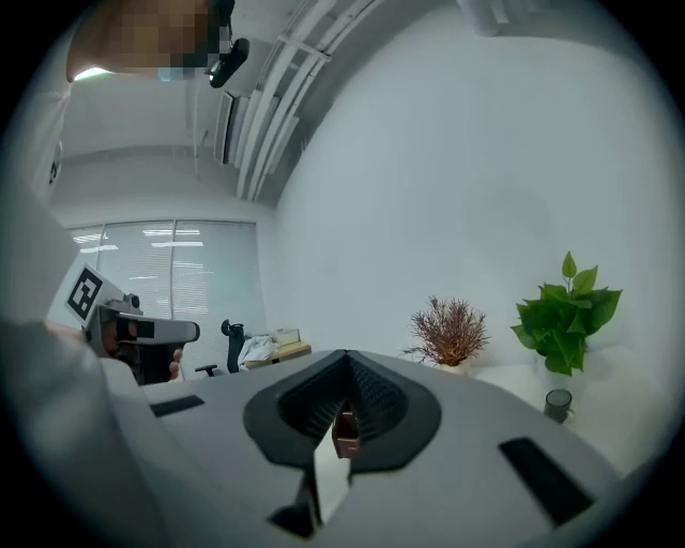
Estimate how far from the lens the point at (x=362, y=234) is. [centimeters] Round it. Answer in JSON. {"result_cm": 83}
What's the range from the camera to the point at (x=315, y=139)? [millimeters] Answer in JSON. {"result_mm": 1237}
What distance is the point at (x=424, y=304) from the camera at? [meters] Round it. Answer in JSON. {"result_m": 0.58}
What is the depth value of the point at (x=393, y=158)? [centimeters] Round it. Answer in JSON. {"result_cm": 64}
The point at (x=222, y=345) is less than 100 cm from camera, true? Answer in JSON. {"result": false}
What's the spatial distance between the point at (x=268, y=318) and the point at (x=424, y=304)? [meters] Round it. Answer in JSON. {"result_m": 1.86}
